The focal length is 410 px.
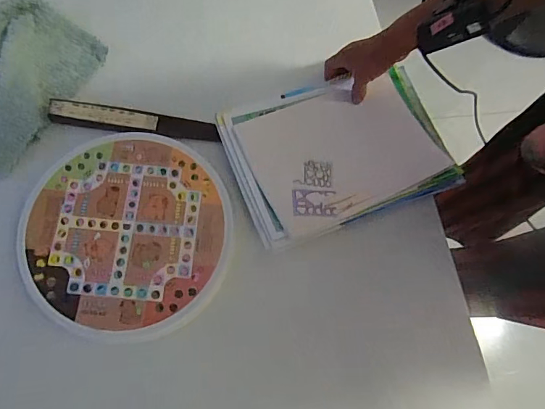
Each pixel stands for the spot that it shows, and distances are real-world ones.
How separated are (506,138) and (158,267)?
0.584 meters

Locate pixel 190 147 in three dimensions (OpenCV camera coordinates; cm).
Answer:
(-12.0, -8.3, 58.6)

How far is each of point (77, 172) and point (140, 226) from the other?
121mm

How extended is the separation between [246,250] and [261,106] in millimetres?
219

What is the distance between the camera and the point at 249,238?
54.6cm

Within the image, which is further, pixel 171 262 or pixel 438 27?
pixel 171 262

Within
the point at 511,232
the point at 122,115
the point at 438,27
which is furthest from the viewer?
the point at 511,232

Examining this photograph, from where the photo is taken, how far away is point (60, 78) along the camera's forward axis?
1.995ft

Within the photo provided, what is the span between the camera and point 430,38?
45.5 centimetres

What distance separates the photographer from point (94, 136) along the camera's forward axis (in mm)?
572

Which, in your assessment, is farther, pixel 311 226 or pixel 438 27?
pixel 311 226

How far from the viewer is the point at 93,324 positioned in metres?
0.491

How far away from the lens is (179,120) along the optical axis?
0.599 meters

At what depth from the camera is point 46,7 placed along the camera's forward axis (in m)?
0.611

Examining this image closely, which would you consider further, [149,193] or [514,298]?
[514,298]

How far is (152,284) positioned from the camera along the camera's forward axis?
1.693ft

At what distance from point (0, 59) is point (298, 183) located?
49.3 cm

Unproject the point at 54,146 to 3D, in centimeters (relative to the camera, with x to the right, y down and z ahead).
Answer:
(-31.0, -8.3, 56.1)

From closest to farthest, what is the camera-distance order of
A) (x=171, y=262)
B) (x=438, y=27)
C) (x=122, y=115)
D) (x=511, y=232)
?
(x=438, y=27), (x=171, y=262), (x=122, y=115), (x=511, y=232)

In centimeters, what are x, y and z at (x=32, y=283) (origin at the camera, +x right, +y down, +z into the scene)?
(-29.7, 9.7, 49.7)

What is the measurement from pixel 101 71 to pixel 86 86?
0.034 m

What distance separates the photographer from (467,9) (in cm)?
42.7
